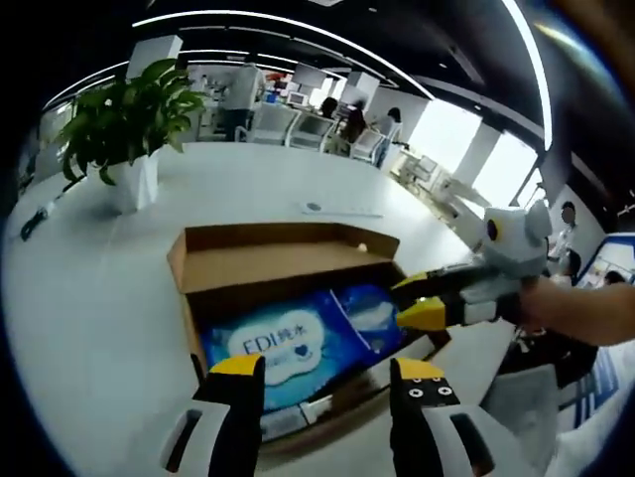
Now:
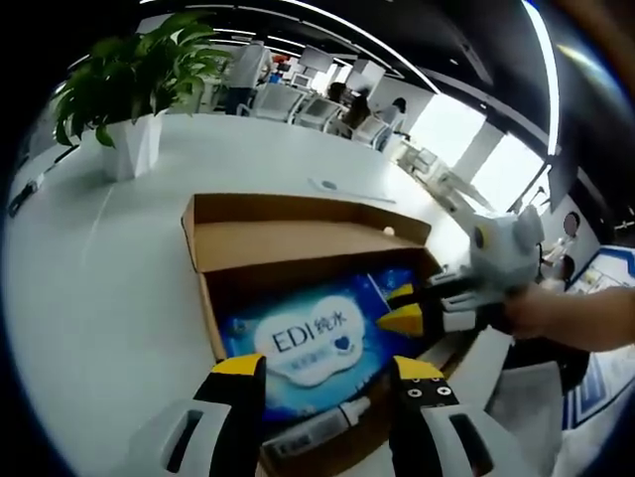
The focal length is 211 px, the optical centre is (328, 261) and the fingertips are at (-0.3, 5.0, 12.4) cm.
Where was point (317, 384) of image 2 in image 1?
[278, 383]
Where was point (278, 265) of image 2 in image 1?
[253, 285]
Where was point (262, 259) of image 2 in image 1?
[239, 281]
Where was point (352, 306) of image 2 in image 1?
[314, 319]
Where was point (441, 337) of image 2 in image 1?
[417, 338]
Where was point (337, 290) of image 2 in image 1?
[302, 305]
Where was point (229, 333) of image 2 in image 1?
[210, 341]
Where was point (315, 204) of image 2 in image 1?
[292, 227]
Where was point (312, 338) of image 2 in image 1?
[275, 346]
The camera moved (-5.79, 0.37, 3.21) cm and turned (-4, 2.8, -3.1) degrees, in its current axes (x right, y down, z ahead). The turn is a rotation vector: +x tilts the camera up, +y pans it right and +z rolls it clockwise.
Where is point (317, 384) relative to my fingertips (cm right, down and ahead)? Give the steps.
Same point in image 1: (278, 383)
Lens distortion: too large to triangulate
Estimated depth ~ 15.9 cm
Right of the camera ~ -0.9 cm
Down from the camera ~ 10.6 cm
From the fingertips = (right, down, depth) - fingertips = (-0.9, 10.6, 15.9) - (-0.3, 5.0, 12.4) = (-0.6, 5.6, 3.5) cm
Would closing now pinch that exact spot? no
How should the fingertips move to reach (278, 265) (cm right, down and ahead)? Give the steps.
Same point in image 1: (253, 285)
Lens distortion: too large to triangulate
Estimated depth ~ 16.5 cm
Right of the camera = (x - centre x) * depth / focal length = (278 - 328) * 16.5 / 211 = -3.9 cm
Down from the camera = (y - centre y) * depth / focal length = (265 - 261) * 16.5 / 211 = 0.3 cm
From the fingertips = (right, down, depth) - fingertips = (-3.9, 0.3, 16.5) - (-0.3, 5.0, 12.4) = (-3.6, -4.7, 4.1) cm
Would closing now pinch that exact spot? no
